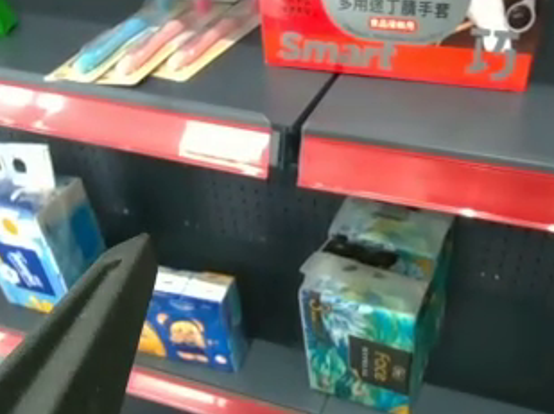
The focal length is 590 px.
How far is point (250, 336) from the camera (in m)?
0.783
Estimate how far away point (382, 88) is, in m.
0.498
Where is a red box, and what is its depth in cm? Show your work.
Location: (415, 13)
Endpoints: (262, 19), (540, 19)
Apparent span = 540 - 262 = 278 px
Real span ≈ 22.7 cm
Depth = focal length · real span / apparent span = 590 · 22.7 / 278 = 48.2 cm
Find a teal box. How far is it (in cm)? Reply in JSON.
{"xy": [31, 226], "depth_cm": 69.0}
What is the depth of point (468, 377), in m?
0.760
